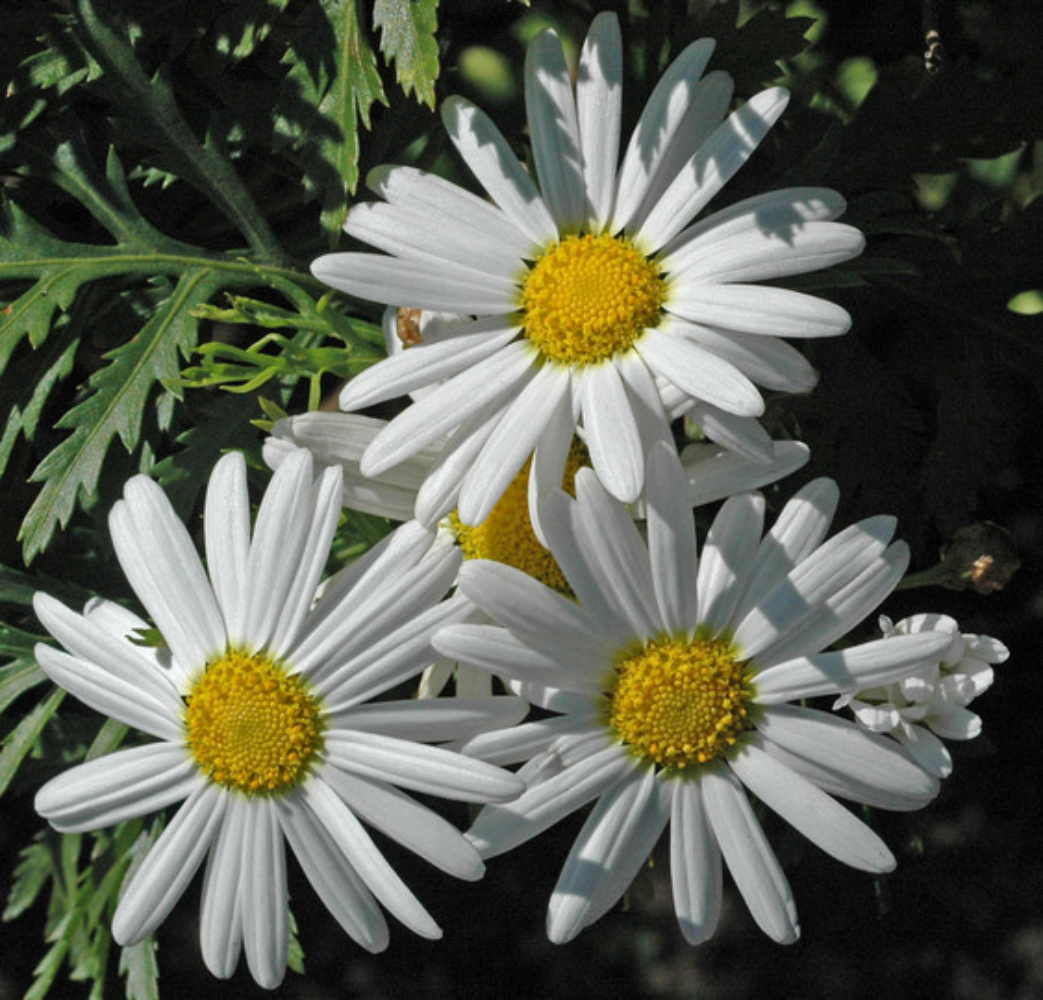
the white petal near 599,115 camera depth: 7.3 in.
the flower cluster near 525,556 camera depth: 7.6 in.
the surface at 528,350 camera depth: 7.4 in.
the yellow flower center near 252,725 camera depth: 7.4 in.
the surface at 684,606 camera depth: 7.3 in.
